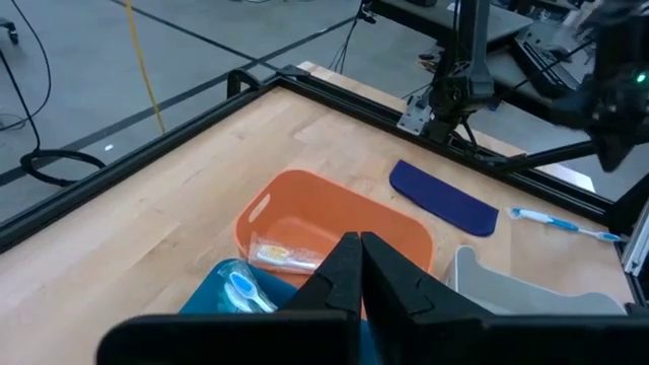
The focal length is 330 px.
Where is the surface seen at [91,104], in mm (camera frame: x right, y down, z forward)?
(-1357, -469, 1875)

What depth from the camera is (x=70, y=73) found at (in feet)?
6.74

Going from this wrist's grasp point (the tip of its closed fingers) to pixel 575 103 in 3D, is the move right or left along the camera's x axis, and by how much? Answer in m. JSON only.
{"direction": "right", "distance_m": 0.313}

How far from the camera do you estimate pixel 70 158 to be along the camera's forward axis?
1.42 meters

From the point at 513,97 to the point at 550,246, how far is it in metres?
0.56

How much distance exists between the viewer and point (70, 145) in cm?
161.4

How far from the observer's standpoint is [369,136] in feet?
2.18

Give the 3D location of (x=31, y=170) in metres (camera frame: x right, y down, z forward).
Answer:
(-1.213, -0.064, 1.335)

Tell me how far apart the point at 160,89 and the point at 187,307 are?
7.434ft

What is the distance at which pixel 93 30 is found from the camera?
8.343 feet

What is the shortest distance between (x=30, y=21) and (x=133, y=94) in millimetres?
1238

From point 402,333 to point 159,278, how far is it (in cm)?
35.3

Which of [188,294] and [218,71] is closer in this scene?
[188,294]

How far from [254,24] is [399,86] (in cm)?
165.8

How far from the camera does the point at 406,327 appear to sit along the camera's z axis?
0.06 meters

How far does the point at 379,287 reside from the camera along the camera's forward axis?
0.258 ft

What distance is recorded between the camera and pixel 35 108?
174.8cm

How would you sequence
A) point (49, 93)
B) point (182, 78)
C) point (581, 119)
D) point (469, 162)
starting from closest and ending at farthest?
point (581, 119), point (469, 162), point (49, 93), point (182, 78)

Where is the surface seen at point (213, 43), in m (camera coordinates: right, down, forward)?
(-0.995, -1.255, 2.862)

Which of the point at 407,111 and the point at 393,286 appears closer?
the point at 393,286

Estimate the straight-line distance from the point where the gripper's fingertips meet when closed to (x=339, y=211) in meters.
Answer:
0.32

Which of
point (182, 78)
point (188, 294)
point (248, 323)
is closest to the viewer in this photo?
point (248, 323)

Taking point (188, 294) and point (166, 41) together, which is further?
point (166, 41)

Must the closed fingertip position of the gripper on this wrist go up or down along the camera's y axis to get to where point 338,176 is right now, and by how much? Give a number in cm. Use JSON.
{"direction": "up", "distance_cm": 3.5}

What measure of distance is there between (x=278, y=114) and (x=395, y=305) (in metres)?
0.62

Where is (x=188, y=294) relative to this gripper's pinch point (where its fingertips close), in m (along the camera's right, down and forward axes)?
(-0.157, 0.095, 0.235)

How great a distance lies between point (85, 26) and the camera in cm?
255.6
